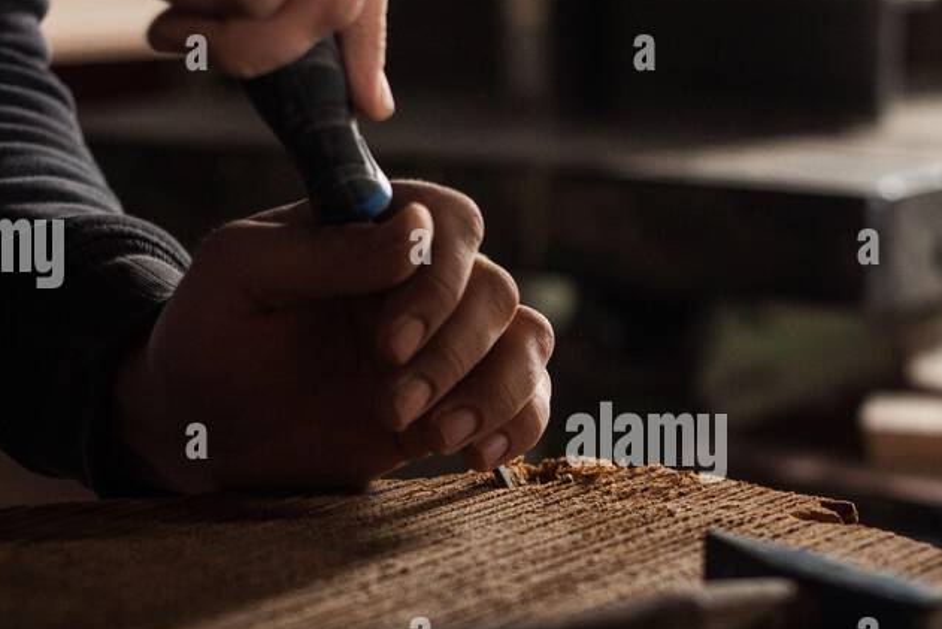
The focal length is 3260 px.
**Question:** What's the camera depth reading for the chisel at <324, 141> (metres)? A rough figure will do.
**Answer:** The depth is 1.03 m.

